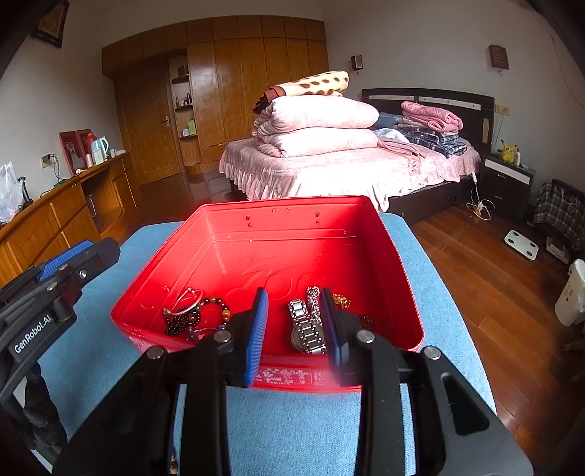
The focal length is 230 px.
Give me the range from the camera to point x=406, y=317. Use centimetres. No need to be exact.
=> 14
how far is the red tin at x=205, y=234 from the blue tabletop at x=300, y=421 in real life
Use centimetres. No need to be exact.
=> 28
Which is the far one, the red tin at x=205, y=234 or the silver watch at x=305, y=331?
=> red tin
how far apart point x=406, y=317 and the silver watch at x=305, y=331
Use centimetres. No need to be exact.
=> 9
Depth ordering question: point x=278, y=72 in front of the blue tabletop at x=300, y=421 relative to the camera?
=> no
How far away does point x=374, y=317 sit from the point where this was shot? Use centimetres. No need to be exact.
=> 21
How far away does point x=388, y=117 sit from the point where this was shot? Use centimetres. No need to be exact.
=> 203
